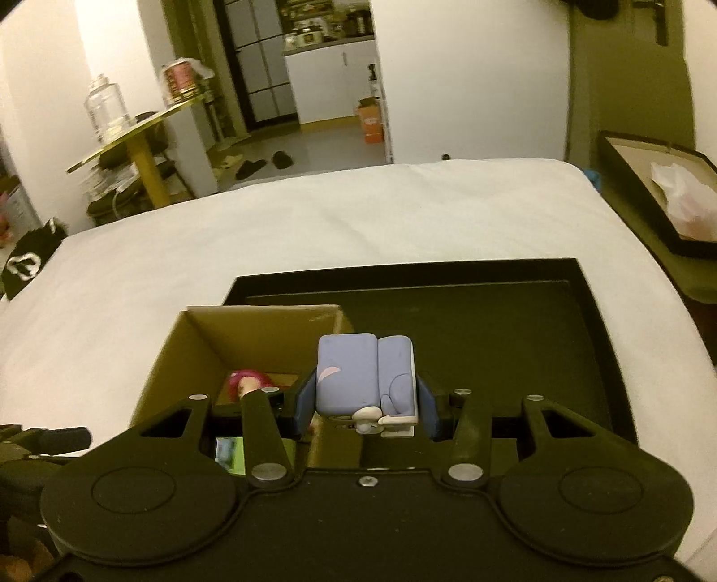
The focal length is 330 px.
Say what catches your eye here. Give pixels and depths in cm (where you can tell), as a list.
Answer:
- tray floor [492,331]: 31.4 cm
- yellow table [135,139]
- lavender blocky toy [362,376]: 11.9 cm
- plastic bag [680,202]

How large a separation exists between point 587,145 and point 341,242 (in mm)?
1374

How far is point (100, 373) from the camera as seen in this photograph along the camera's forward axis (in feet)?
1.176

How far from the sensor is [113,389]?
335 mm

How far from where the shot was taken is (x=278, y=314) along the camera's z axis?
252 millimetres

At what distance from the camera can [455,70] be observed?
119.3 cm

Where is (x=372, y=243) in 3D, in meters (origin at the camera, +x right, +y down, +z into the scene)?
(0.006, -0.075, 0.465)

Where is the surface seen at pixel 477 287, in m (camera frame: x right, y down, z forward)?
(0.122, -0.011, 0.358)

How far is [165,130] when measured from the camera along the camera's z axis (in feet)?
4.336

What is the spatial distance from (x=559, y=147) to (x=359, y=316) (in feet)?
5.300

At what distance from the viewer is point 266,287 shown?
0.392m

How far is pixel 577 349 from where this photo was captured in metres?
0.281

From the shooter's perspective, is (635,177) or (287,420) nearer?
(287,420)

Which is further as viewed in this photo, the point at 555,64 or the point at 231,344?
the point at 555,64

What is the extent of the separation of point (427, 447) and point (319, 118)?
2740 millimetres

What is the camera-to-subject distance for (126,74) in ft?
3.680

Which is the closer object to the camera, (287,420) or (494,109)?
(287,420)

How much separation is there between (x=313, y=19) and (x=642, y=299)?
3.002 metres
